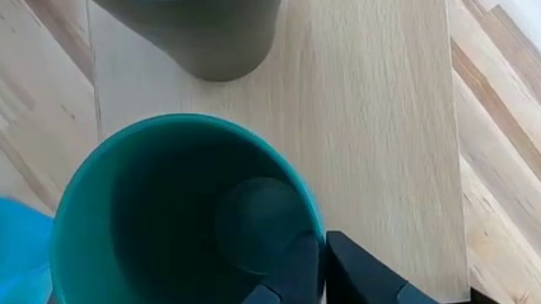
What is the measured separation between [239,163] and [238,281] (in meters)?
0.047

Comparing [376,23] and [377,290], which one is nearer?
[377,290]

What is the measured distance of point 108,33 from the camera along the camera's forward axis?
230 mm

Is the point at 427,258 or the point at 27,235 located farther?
the point at 27,235

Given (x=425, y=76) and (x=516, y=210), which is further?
(x=516, y=210)

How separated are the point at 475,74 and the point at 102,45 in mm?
317

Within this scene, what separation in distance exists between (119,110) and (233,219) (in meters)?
0.103

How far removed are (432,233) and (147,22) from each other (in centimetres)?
18.3

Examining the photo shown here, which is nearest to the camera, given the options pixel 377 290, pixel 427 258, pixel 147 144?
pixel 377 290

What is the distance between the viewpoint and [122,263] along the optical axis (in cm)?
12.2

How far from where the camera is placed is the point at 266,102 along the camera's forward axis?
23.0cm

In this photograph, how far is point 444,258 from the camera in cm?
22.3

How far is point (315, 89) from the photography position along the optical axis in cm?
23.0

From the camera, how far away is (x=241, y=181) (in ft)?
0.538

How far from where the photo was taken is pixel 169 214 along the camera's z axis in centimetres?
14.5

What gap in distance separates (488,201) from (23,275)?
0.405 meters

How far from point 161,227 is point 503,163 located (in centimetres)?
34.4

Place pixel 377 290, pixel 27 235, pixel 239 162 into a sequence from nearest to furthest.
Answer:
pixel 377 290 < pixel 239 162 < pixel 27 235

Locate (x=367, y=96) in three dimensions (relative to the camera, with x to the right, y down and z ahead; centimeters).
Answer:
(5.4, -3.1, 23.0)

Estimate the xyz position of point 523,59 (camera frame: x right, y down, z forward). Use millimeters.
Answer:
(235, -86, 379)

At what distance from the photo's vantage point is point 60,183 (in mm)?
369

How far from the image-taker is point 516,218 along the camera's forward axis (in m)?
0.371

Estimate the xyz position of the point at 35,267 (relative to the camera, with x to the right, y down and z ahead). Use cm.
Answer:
(-20.2, 10.0, 35.4)
